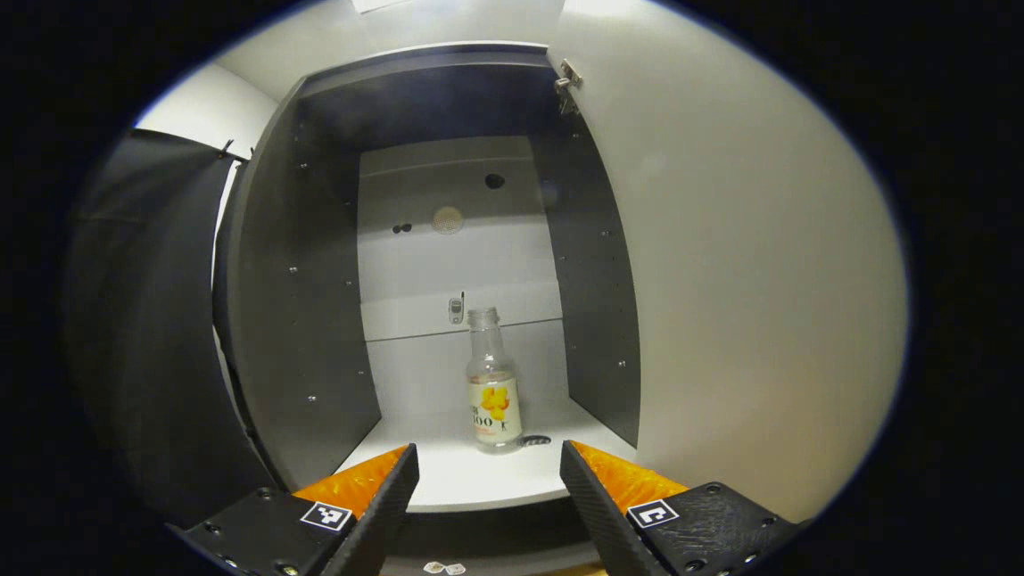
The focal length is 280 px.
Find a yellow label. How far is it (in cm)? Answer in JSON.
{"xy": [495, 414], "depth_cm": 31.2}
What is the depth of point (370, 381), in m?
0.449
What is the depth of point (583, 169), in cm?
28.2
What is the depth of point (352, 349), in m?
0.397
